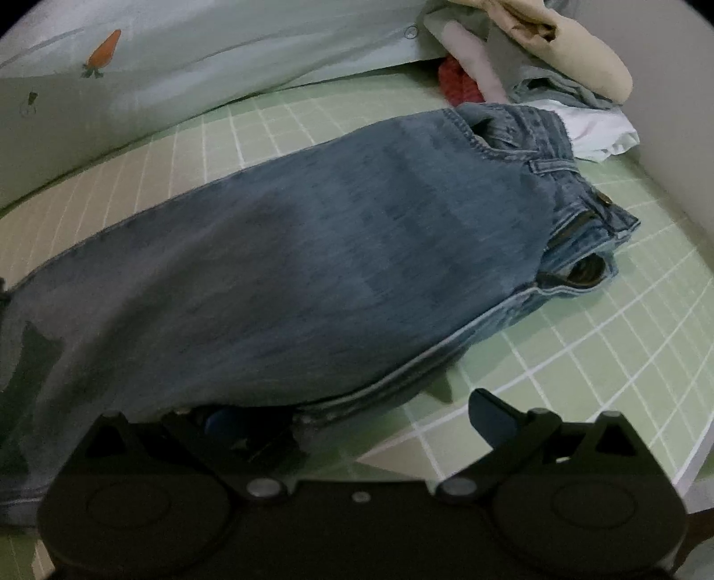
(1) The surface at (468, 238) and the green grid mat at (580, 338): distance?
Solution: 108 mm.
(2) How far is the surface at (274, 261) located from the surface at (97, 363)?
Solution: 126 mm.
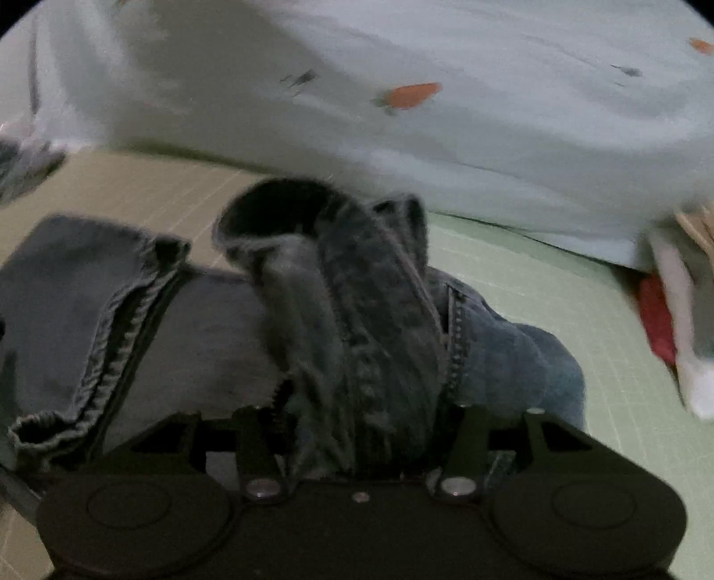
(3) The surface at (411, 39) and the surface at (445, 269): distance?
Solution: 247 mm.
(4) How far is the surface at (436, 44) located from the surface at (412, 90)?
Solution: 59 mm.
